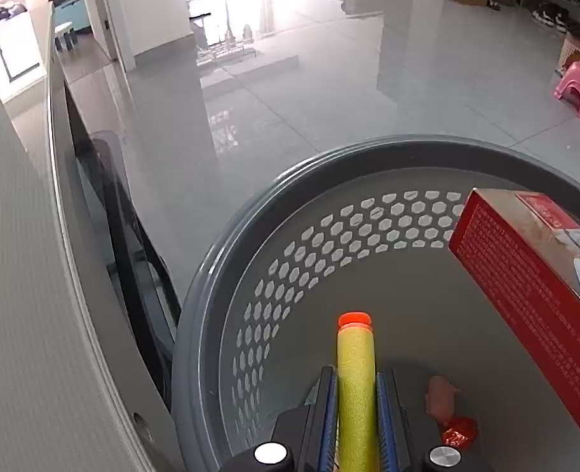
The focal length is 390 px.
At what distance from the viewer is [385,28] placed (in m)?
2.16

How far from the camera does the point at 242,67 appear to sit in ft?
6.09

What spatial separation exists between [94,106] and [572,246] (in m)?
2.14

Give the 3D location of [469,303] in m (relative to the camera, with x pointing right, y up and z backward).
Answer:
(0.132, -0.049, -0.264)

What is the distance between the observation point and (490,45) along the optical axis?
80.37 inches

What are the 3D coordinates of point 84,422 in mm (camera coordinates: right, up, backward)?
(-72, -58, -106)

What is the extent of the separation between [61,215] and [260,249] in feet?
0.36

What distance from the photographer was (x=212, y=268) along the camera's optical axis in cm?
16.3

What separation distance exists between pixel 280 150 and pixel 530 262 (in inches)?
51.32

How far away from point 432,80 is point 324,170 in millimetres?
1787

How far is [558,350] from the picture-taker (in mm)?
112

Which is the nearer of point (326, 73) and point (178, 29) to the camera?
point (326, 73)

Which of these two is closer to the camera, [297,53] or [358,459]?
[358,459]

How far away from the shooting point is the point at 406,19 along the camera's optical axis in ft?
7.51

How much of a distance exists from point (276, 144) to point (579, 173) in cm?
121.2

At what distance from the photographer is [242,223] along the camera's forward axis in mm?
177

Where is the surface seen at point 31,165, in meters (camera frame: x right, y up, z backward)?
(-0.168, 0.050, -0.208)

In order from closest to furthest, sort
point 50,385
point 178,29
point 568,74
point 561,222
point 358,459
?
point 358,459 < point 50,385 < point 561,222 < point 568,74 < point 178,29

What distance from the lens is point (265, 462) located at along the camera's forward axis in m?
0.07

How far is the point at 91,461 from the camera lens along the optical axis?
9.7 cm

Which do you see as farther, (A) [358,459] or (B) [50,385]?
(B) [50,385]

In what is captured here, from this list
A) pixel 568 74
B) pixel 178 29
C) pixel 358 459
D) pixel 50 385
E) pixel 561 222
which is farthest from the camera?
pixel 178 29

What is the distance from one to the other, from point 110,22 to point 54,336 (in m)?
2.32
